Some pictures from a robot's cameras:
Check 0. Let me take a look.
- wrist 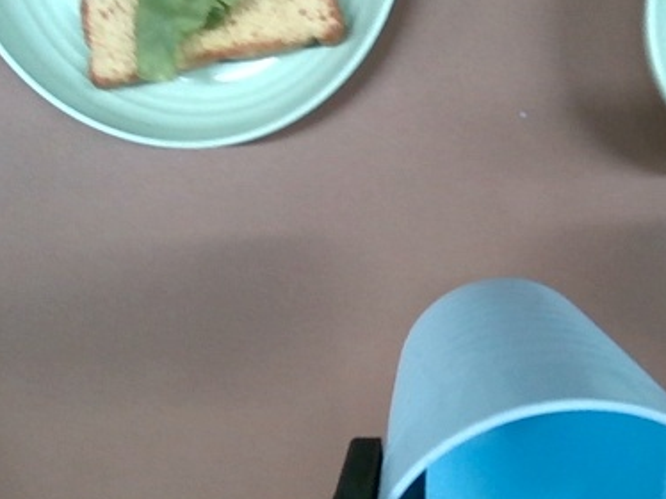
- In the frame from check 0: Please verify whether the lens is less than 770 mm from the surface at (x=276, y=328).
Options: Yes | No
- Yes
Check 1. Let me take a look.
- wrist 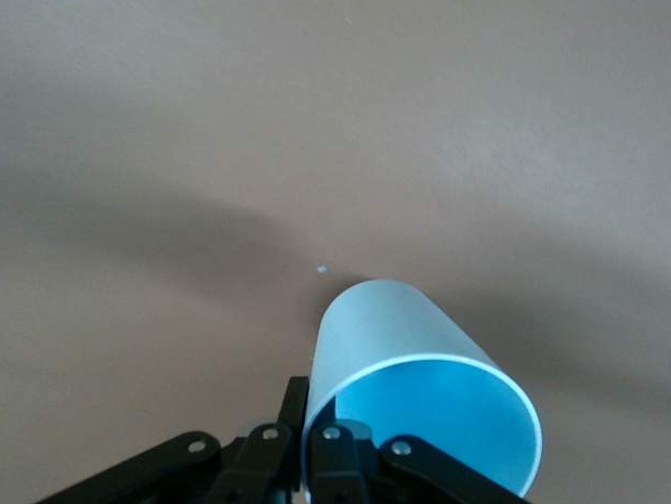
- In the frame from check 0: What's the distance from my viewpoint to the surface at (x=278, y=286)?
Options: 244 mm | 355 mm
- 355 mm
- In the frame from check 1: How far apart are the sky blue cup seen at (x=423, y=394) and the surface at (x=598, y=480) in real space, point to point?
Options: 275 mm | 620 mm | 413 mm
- 413 mm
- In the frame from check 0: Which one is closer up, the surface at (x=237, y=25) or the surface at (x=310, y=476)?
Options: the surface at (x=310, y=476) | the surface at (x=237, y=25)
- the surface at (x=237, y=25)
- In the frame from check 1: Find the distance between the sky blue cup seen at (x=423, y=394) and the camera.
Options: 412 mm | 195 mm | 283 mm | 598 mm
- 195 mm
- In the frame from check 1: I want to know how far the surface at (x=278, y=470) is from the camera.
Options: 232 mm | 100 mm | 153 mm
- 100 mm
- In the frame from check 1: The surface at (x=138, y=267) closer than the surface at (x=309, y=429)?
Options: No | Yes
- No
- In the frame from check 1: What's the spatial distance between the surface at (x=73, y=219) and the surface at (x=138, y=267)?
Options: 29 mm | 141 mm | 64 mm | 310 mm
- 64 mm
